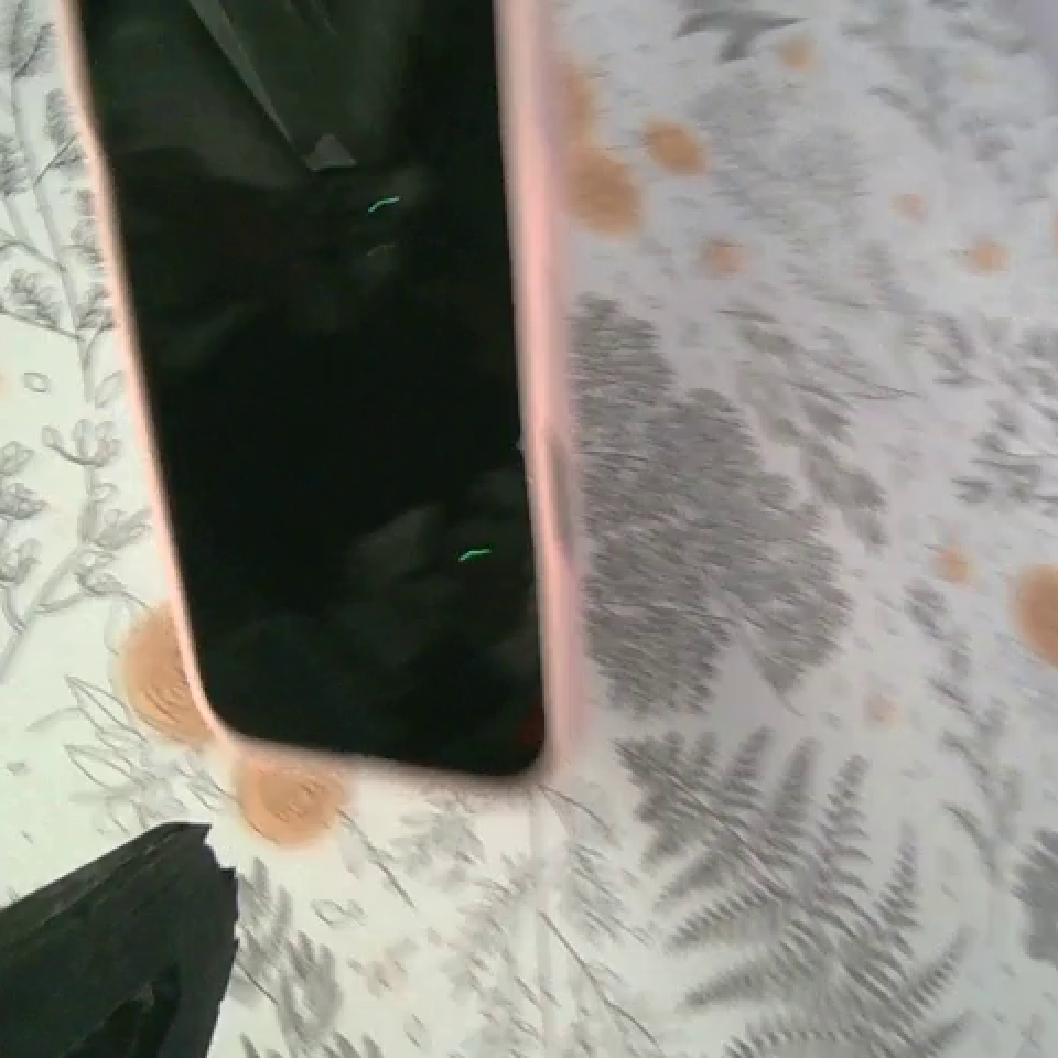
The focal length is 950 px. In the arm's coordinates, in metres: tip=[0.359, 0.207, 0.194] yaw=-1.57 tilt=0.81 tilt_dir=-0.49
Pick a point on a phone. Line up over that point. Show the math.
Phone: at (325, 133)
Where the gripper would land: (388, 815)
Error right in the image ≈ -0.040 m
Error up in the image ≈ 0.093 m
Image right, in the arm's axes = (cos(yaw), sin(yaw)) = (cos(-1.57), sin(-1.57)) = (0.001, -1.000)
Image up, in the arm's axes = (-sin(yaw), cos(yaw)) = (1.000, 0.001)
Move = error right × image right + error up × image up = -0.040 × (0.001, -1.000) + 0.093 × (1.000, 0.001) = (0.093, 0.040) m
Target = tip + move = (0.359, 0.207) + (0.093, 0.040) = (0.452, 0.247) m
Length of the move = √(0.093² + 0.040²) = 0.101 m
Lined up to begin with (within 0.02 m)? 0.101 ≥ 0.02, so no
